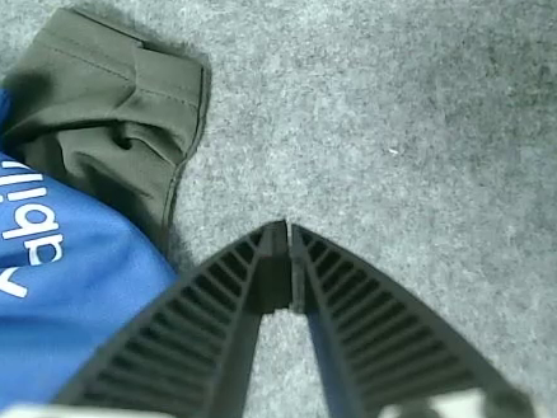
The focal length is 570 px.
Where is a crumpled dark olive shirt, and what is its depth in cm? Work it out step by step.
Location: (107, 108)
Edge pixels: (24, 54), (188, 160)
Span in pixels = sqrt((188 - 24)**2 + (160 - 54)**2) = 195 px
Actual span ~ 8.3 cm
Distance from the camera = focal length * actual span / span in pixels = 570 * 8.3 / 195 = 24.3 cm
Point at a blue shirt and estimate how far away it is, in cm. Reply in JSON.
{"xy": [4, 280], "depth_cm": 20.1}
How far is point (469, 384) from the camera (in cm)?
8.1
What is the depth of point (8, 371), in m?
0.195
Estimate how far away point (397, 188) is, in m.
0.219
